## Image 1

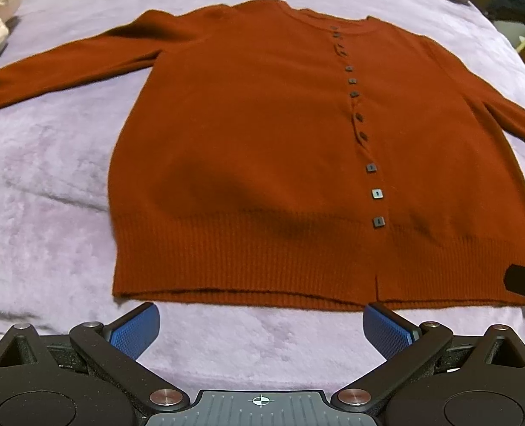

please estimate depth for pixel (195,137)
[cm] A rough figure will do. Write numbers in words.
Twenty-nine centimetres
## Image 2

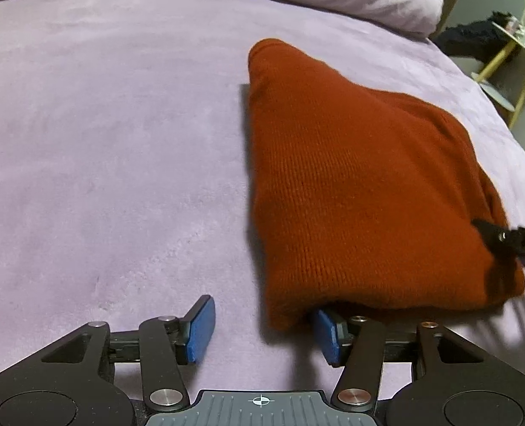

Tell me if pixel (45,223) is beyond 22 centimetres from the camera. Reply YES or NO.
NO
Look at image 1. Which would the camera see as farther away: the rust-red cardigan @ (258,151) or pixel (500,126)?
Pixel (500,126)
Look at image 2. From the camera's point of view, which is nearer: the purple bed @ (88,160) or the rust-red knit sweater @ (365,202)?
The rust-red knit sweater
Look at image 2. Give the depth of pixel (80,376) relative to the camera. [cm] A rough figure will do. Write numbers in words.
Six centimetres
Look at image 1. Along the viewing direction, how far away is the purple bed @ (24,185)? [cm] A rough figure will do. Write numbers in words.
Twenty-six centimetres
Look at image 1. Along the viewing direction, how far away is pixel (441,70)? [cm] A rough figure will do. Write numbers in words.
Forty-two centimetres
